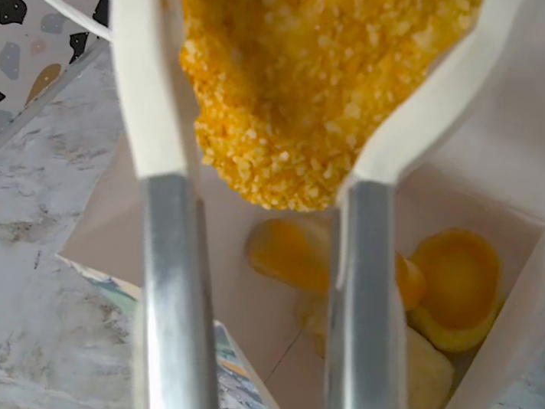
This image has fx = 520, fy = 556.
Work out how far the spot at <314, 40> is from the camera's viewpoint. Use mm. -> 110 millimeters
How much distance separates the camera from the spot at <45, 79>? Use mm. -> 608 millimeters
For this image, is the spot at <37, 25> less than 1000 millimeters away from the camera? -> yes
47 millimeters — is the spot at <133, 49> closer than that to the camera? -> no
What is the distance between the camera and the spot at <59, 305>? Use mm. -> 439 millimeters
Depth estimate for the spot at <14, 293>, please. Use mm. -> 450 millimeters
